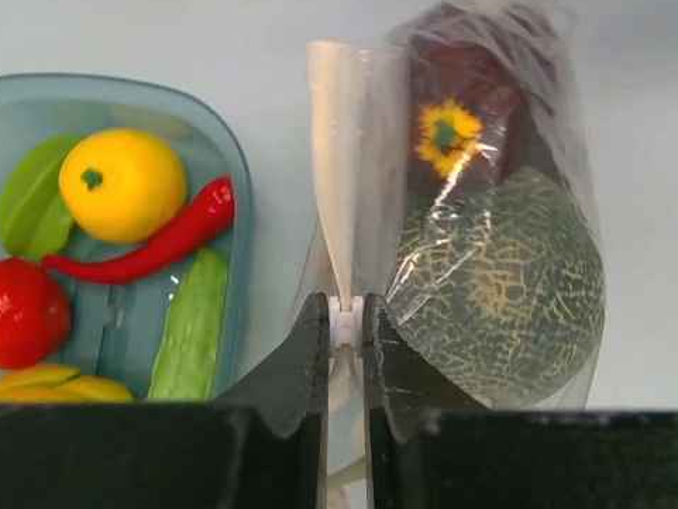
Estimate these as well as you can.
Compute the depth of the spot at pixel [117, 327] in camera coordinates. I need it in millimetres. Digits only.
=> 407
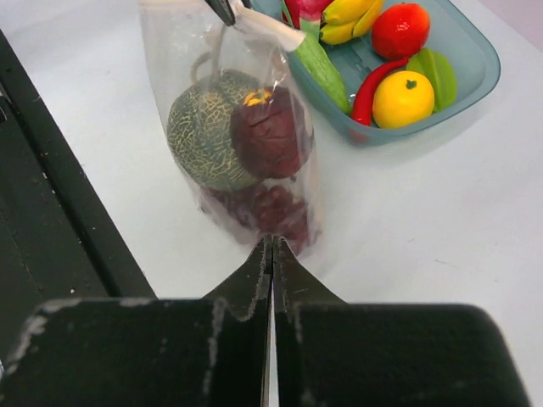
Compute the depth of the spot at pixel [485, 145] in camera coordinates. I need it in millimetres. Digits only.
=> 467
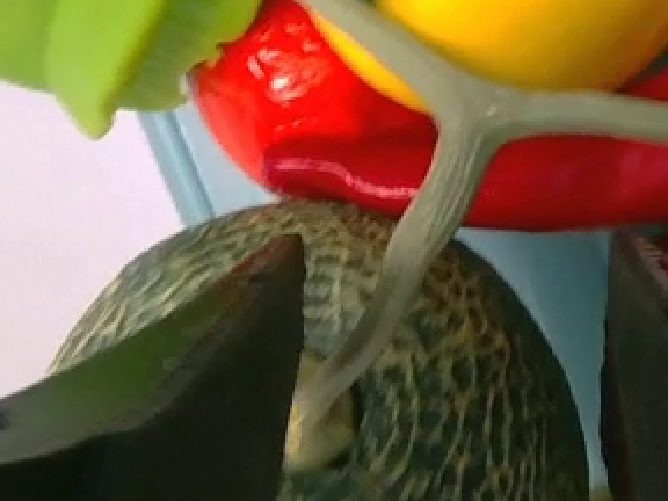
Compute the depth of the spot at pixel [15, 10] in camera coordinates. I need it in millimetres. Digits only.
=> 187
